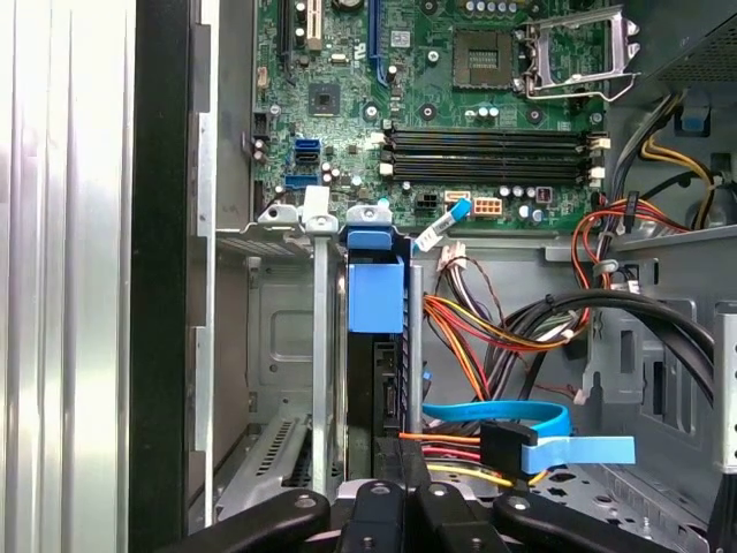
Could you estimate how far the spot at [282, 530] is from the camera (millimeters)? Use a full sentence.
Measured from the camera, the spot at [282, 530] is 94 millimetres away.
Relative to the camera, is the spot at [502, 505] farther off than the spot at [607, 68]?
nope
Tell me the distance from the viewpoint to the spot at [176, 514]. Measure in millimeters. Use a full sentence.
From the viewpoint of this photo, the spot at [176, 514] is 154 millimetres away.
I need to know which is nearer the camera, the spot at [152, 274] or the spot at [413, 33]. Use a full sentence.
Between the spot at [152, 274] and the spot at [413, 33], the one that comes first in depth is the spot at [152, 274].
Straight-line distance, the spot at [348, 99] to the spot at [413, 33] (millimeters)? Use a full sentence.
In the real scene, the spot at [348, 99] and the spot at [413, 33] are separated by 65 millimetres, point to point.
What's the z-distance of the spot at [348, 99] from the camera (millimeters)? Use a full sentence.
Seen from the camera, the spot at [348, 99] lies at a depth of 313 millimetres.
